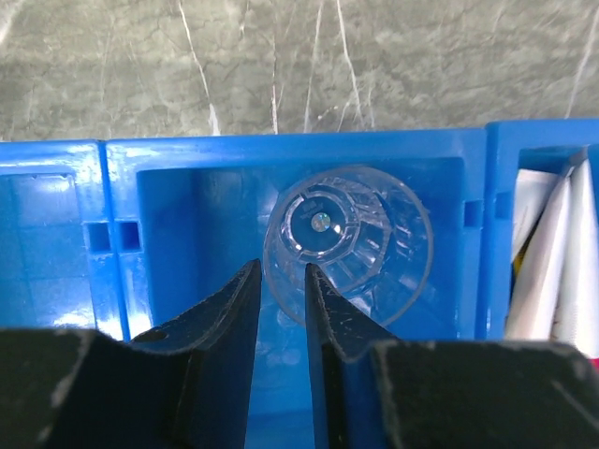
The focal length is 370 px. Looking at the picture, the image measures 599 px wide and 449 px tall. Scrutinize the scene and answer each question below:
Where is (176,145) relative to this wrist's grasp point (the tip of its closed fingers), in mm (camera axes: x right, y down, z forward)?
(-39, -48, -14)

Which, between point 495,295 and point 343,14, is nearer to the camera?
point 495,295

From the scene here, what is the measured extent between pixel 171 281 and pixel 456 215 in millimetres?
136

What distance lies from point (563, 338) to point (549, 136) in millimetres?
173

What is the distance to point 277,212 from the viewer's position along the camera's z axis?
25.1 cm

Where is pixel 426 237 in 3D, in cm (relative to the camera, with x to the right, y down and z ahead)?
(6.4, 0.5, 18.3)

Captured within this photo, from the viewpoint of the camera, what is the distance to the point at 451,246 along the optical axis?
0.542 ft

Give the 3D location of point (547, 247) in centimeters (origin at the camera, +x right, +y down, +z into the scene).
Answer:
(16.3, 1.4, 23.8)

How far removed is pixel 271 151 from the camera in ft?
0.46

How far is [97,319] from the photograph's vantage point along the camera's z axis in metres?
0.14

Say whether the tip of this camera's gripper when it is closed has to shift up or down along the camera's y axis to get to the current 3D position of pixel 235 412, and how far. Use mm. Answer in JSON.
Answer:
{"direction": "down", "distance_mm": 31}

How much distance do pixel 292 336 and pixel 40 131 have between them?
0.713 feet

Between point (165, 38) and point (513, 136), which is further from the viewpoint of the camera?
point (165, 38)

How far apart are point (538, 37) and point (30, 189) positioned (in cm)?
36.2

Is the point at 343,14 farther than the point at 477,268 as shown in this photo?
Yes

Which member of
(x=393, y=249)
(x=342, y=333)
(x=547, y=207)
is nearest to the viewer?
(x=342, y=333)

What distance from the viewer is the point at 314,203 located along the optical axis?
0.25 meters

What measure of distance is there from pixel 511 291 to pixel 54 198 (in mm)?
319

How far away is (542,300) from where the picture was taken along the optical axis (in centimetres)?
24.7

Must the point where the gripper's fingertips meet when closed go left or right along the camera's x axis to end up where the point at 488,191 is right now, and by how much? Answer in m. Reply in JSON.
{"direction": "right", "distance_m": 0.088}

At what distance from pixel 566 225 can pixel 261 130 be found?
0.21 m

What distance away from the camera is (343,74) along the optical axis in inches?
9.72

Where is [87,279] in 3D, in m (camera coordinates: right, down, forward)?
(-0.143, 0.036, 0.247)

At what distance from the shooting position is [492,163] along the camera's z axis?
0.15m

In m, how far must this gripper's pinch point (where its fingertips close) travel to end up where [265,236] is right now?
0.11

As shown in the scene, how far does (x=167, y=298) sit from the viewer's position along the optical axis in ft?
0.55

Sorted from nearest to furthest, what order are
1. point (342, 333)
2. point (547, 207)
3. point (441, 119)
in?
1. point (342, 333)
2. point (547, 207)
3. point (441, 119)
